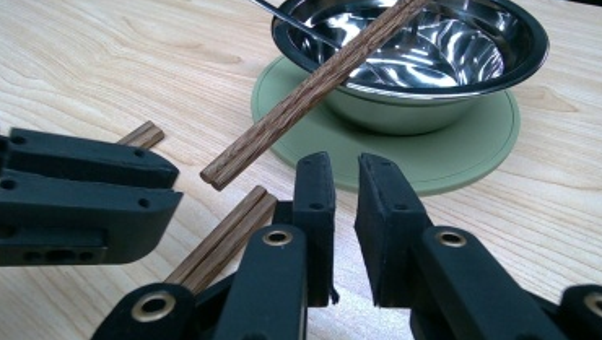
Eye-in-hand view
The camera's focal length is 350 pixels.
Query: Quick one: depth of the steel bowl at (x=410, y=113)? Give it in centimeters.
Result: 16.3 centimeters
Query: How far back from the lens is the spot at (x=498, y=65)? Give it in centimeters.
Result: 18.0 centimeters
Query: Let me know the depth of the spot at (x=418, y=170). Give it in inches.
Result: 6.9 inches
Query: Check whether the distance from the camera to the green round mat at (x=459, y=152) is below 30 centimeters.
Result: yes
